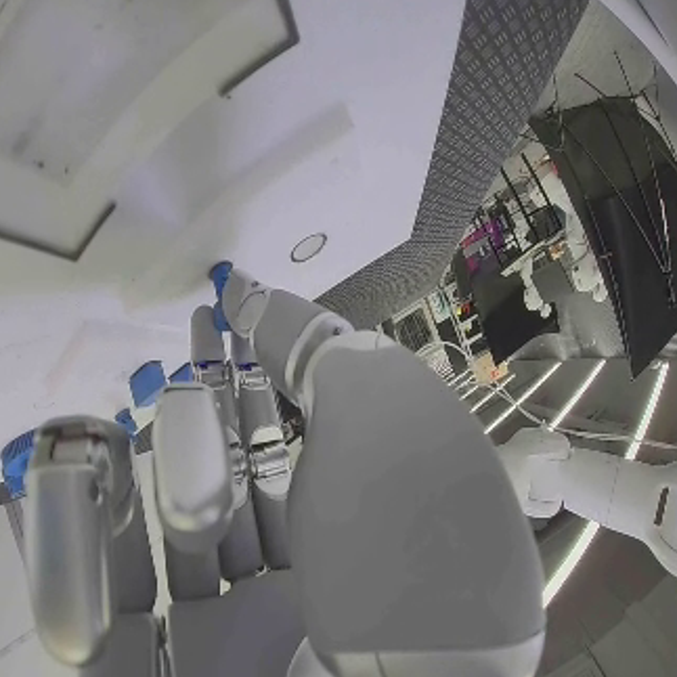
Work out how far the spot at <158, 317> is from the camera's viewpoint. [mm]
129 mm
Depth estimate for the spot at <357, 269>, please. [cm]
24.8 cm
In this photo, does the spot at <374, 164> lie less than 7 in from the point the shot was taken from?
Yes
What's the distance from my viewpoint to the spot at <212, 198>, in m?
0.092 m
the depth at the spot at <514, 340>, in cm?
258.0 cm
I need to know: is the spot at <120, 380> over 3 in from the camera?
Yes
